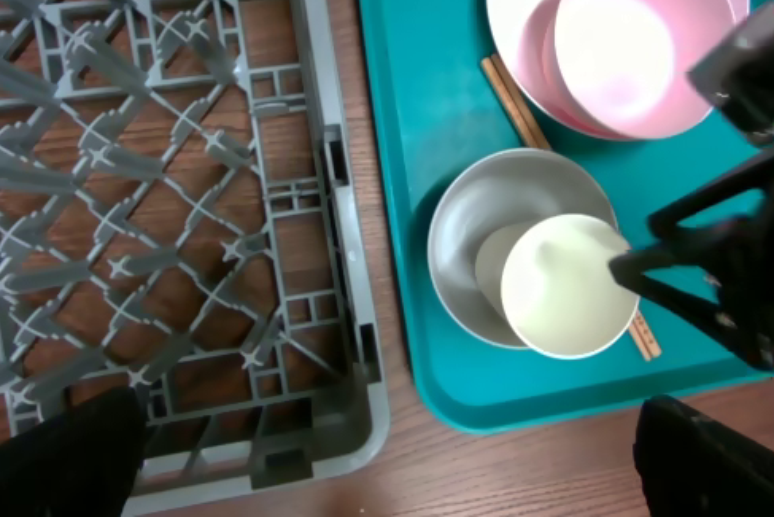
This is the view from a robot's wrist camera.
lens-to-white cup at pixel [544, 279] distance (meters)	0.268
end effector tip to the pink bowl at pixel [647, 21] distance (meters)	0.366
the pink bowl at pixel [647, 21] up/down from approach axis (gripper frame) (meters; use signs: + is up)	0.047
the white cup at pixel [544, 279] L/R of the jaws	right
